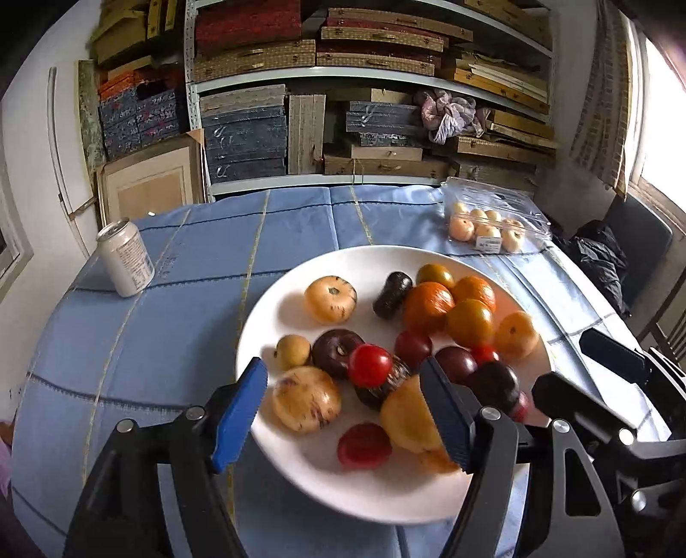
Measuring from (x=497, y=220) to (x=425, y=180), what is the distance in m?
0.97

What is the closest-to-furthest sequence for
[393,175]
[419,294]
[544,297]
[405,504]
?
[405,504]
[419,294]
[544,297]
[393,175]

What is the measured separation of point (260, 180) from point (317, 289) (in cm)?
111.6

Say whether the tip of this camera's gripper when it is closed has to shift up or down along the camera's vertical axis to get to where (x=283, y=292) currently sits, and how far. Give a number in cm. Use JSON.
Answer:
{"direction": "up", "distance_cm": 3.5}

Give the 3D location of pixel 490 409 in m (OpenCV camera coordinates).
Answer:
(0.050, 0.040, 0.074)

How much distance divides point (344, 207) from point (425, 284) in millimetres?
256

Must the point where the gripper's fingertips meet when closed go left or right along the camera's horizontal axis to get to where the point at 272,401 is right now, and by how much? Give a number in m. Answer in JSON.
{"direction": "left", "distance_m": 0.047}

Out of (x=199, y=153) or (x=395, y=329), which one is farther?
(x=199, y=153)

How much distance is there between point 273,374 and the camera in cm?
18.5

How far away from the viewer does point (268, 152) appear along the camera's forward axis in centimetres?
105.7

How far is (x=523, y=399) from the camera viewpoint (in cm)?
14.0

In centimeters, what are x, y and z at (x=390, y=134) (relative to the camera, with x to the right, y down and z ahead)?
(21.2, -72.7, 105.0)

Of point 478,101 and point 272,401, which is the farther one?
point 478,101

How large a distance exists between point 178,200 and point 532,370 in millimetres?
1293

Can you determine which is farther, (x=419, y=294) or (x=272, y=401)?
(x=419, y=294)

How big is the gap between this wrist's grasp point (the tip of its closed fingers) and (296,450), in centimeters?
7.0

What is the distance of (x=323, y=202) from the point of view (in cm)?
43.6

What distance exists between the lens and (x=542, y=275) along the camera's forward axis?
1.028ft

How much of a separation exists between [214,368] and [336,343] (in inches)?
4.39

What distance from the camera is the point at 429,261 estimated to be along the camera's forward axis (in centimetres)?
27.7

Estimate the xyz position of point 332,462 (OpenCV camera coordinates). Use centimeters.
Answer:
(-0.8, 10.8, 14.2)

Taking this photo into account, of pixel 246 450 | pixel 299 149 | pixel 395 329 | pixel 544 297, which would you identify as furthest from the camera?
pixel 299 149

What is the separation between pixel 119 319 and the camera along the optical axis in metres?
0.23

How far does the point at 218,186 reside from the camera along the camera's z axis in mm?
1102

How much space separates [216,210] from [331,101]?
3.273 ft

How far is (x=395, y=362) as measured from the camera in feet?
0.56

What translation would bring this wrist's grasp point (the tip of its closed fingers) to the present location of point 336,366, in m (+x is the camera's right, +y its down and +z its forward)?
(-0.005, 0.018, 0.054)
